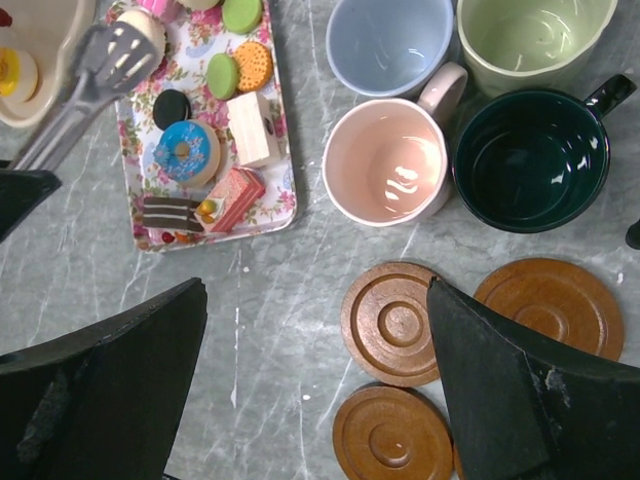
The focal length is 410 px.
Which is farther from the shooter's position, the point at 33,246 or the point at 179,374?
the point at 33,246

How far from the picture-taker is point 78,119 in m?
0.303

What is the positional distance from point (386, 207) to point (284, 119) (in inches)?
5.14

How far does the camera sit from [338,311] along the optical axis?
1.267 ft

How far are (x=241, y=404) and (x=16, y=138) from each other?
1.605 ft

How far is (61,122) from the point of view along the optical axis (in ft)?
0.992

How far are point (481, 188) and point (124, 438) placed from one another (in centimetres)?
30.2

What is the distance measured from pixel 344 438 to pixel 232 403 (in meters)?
0.134

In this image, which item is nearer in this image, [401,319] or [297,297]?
[401,319]

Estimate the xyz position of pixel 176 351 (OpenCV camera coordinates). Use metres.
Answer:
(-0.043, 0.033, 0.120)

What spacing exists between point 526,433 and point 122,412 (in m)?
0.084

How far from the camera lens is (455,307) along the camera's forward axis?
0.371 feet

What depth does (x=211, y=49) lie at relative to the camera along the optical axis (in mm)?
431

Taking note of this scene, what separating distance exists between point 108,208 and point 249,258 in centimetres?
21.4

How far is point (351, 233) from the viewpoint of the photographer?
1.241 ft

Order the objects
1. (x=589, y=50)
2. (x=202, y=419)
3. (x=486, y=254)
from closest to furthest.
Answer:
(x=589, y=50), (x=486, y=254), (x=202, y=419)

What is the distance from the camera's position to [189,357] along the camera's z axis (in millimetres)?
131

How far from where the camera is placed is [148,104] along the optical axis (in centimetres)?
46.9

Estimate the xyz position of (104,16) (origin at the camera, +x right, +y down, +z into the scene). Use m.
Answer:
(-0.266, -0.275, 0.497)

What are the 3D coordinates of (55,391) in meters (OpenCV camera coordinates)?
(-0.045, 0.026, 0.070)

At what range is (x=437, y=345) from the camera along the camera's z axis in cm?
13.3

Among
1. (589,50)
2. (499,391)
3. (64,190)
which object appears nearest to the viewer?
(499,391)

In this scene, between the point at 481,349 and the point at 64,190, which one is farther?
the point at 64,190
